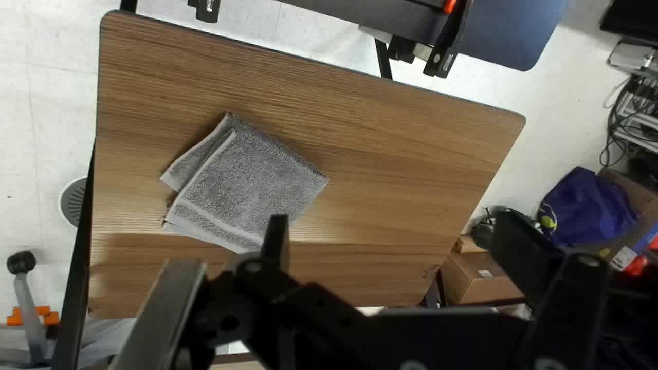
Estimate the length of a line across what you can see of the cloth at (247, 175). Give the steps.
Physical span: about 18.9 cm
Endpoints: (191, 237), (279, 142)
Span in the image = sqrt((279 - 191)^2 + (237 - 142)^2) = 129 px
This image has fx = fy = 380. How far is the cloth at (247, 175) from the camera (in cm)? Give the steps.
Depth = focal length * physical span / span in the image = 380 * 18.9 / 129 = 55.7 cm
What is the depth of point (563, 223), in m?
1.99
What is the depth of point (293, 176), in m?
0.54
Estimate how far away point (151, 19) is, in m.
0.39
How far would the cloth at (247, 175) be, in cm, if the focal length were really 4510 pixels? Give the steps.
Depth = focal length * physical span / span in the image = 4510 * 18.9 / 129 = 660.8 cm
